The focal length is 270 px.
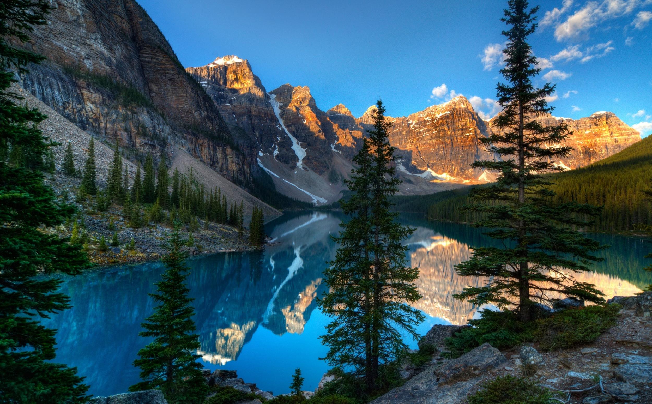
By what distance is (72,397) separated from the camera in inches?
168

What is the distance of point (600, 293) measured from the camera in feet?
27.0

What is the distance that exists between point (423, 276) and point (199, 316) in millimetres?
27106

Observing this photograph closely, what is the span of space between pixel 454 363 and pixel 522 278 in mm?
3972

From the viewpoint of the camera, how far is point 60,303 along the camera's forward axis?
4.71m

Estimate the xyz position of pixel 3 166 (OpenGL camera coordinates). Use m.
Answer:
(-5.45, 0.61, -4.64)

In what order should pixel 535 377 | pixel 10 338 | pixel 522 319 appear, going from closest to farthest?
pixel 10 338 → pixel 535 377 → pixel 522 319

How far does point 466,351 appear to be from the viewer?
9.41 m

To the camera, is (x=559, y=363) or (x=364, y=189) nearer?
(x=559, y=363)

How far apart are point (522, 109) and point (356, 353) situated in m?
16.6

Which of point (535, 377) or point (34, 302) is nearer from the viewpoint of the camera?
point (34, 302)

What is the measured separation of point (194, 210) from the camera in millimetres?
58875

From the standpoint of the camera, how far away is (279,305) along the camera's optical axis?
87.4 ft

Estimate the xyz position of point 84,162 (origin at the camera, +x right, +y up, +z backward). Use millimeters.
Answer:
(-42218, 6934, -47938)

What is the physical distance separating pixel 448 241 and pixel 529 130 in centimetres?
5798

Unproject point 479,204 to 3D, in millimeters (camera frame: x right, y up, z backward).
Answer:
(5704, -97, -10203)

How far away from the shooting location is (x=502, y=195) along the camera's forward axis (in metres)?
12.0

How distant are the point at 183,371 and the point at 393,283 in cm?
811

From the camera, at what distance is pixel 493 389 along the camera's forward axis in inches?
225

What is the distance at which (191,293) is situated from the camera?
26328 millimetres

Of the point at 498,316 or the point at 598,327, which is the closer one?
the point at 598,327

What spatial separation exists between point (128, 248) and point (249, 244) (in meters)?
20.6

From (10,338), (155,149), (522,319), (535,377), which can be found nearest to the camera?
(10,338)
